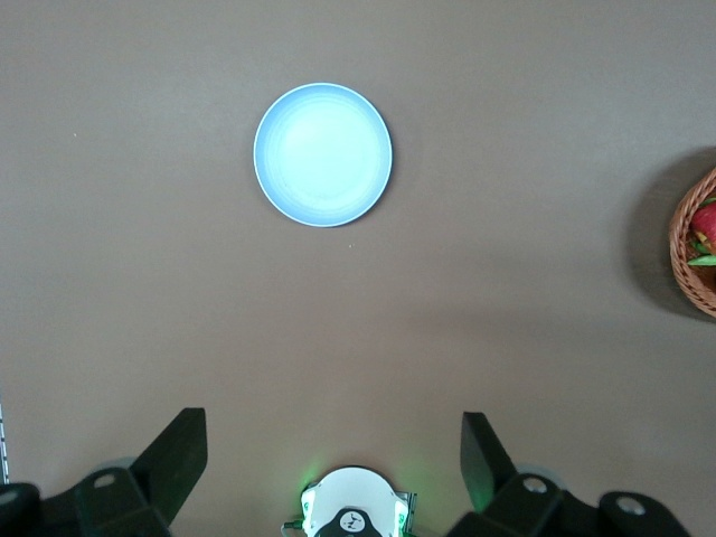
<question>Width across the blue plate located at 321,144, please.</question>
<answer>That'd be about 20 cm.</answer>
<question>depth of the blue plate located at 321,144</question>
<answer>Looks like 64 cm.</answer>
